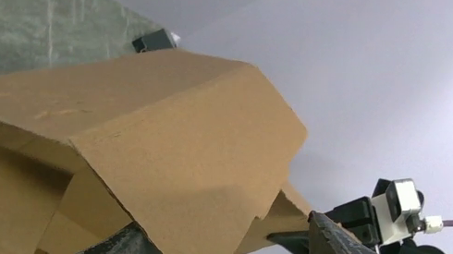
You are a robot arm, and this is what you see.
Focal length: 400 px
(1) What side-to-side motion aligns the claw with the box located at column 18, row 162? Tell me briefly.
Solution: Something like 3.2in to the left.
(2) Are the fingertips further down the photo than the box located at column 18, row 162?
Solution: Yes.
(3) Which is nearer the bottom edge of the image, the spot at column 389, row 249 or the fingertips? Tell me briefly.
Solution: The spot at column 389, row 249 is nearer the bottom of the image than the fingertips.
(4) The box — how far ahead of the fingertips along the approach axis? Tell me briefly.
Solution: 0.5in from the fingertips.
